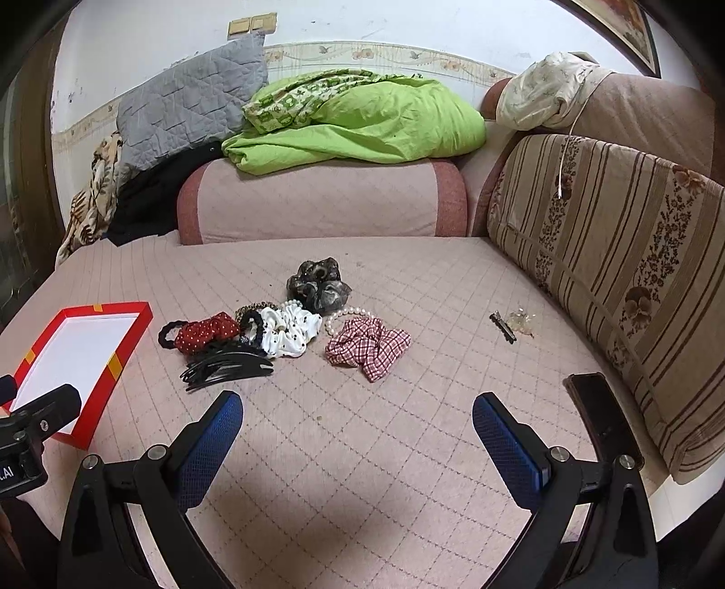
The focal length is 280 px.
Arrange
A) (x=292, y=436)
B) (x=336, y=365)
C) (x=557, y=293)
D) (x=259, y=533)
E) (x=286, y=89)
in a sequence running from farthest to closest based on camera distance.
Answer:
(x=286, y=89)
(x=557, y=293)
(x=336, y=365)
(x=292, y=436)
(x=259, y=533)

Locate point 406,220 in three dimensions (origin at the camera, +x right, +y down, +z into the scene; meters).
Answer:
(0.123, -0.233, 0.670)

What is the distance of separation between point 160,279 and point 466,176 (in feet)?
2.68

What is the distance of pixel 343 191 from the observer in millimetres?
630

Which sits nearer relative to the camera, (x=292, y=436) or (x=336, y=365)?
(x=292, y=436)

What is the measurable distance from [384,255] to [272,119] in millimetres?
461

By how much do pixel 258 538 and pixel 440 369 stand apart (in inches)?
10.39

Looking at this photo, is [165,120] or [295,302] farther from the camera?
[165,120]

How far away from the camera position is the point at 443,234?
695 millimetres

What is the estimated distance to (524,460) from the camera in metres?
0.06

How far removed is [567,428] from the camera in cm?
22.8

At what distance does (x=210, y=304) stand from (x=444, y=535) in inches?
17.43

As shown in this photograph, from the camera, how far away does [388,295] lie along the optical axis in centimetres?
43.9

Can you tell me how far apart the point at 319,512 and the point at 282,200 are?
2.096 ft

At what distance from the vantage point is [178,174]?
606mm

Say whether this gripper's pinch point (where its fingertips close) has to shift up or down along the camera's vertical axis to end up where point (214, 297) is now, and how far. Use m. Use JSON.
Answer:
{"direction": "up", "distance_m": 0.062}

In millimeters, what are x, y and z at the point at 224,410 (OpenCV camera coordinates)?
(-50, 37, 92)

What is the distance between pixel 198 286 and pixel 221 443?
1.479 feet

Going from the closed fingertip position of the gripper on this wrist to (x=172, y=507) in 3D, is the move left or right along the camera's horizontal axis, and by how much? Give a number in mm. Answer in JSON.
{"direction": "left", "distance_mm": 45}

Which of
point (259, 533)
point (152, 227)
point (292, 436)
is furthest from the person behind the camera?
point (152, 227)

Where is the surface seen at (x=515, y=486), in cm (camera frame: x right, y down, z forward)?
(4.9, 5.4, 6.4)

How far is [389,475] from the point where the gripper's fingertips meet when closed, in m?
0.14

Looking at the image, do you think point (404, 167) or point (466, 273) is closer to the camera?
point (466, 273)

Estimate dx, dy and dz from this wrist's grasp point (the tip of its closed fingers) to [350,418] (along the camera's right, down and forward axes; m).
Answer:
(-0.009, 0.069, 0.135)

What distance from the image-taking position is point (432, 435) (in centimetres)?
24.4

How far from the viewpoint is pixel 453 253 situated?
0.58 metres

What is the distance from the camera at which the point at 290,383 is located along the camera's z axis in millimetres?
297
